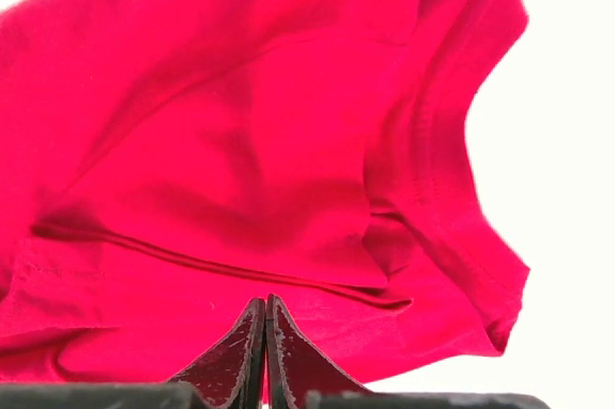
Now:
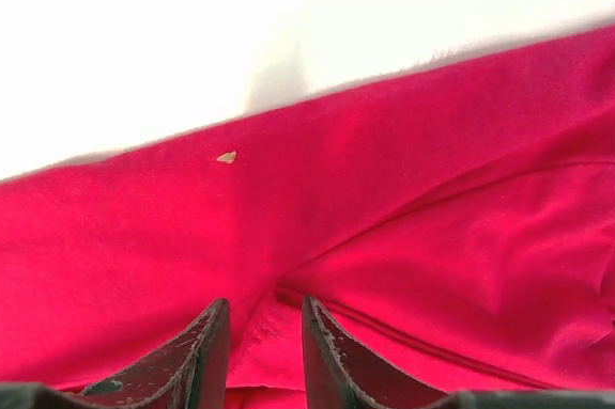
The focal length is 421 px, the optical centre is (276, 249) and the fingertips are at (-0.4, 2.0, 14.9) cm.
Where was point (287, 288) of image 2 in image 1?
[49, 222]
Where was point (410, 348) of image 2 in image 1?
[179, 265]
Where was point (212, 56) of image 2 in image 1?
out of view
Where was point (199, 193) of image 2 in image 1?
out of view
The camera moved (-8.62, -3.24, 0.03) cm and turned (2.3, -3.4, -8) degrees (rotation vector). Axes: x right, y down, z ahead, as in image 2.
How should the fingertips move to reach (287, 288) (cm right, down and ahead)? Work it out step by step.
Match in image 1: (49, 222)
Lens distortion: small
Without the rotation = (49, 222) rotated by (-2.3, 3.4, 8) degrees = (85, 211)
Disparity in x = 85 - 287 = -202 px
Pixels from centre = 85 - 276 = -191 px
Depth = (focal length * move right - pixels from centre * move ahead) / disparity = (421 * (-8.62) - (-191) * 0.03) / (-202) = (-3629.02 - (-5.73)) / (-202) = -3623.29 / (-202) = 17.9 cm
Right of the camera = (x - centre x) * depth / focal length = (287 - 276) * 17.9 / 421 = 0.5 cm
Down from the camera = (y - centre y) * depth / focal length = (288 - 249) * 17.9 / 421 = 1.7 cm
From the fingertips = (right, down, depth) - fingertips = (0.5, 1.7, 17.9) - (-0.4, 2.0, 14.9) = (0.9, -0.3, 3.0) cm
Would closing now pinch that exact spot? no
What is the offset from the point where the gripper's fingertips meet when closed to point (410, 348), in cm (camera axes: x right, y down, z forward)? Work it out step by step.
Match in image 1: (179, 265)
Lens distortion: small
Without the rotation = (179, 265) rotated by (-2.3, 3.4, 8) degrees = (202, 270)
Disparity in x = 202 - 410 = -208 px
Pixels from centre = 202 - 276 = -74 px
Depth = (focal length * move right - pixels from centre * move ahead) / disparity = (421 * (-8.62) - (-74) * 0.03) / (-208) = (-3629.02 - (-2.22)) / (-208) = -3626.8 / (-208) = 17.4 cm
Right of the camera = (x - centre x) * depth / focal length = (410 - 276) * 17.4 / 421 = 5.5 cm
Down from the camera = (y - centre y) * depth / focal length = (348 - 249) * 17.4 / 421 = 4.1 cm
From the fingertips = (right, down, depth) - fingertips = (5.5, 4.1, 17.4) - (-0.4, 2.0, 14.9) = (5.9, 2.1, 2.5) cm
Would closing now pinch that exact spot? no
